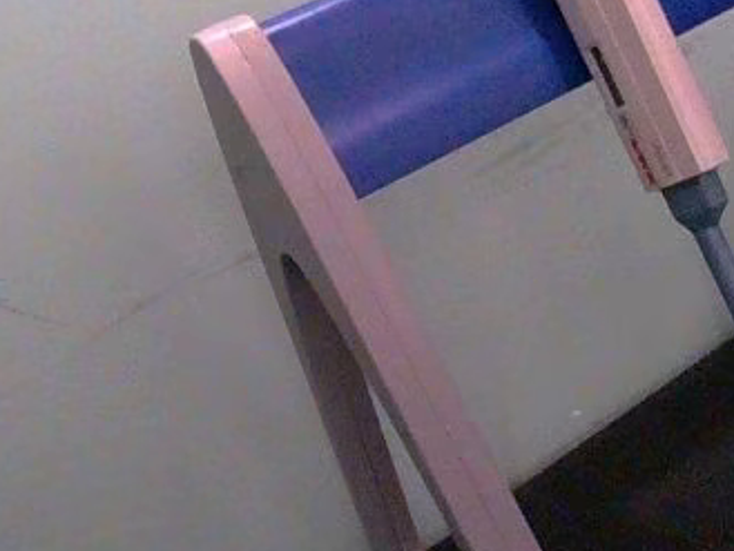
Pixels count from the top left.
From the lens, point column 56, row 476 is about 0.38 m away.
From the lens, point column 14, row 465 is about 0.37 m away.
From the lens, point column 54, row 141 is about 0.35 m away.
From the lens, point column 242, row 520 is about 0.41 m away.
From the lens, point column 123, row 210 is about 0.37 m away.
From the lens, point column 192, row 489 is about 0.40 m away.
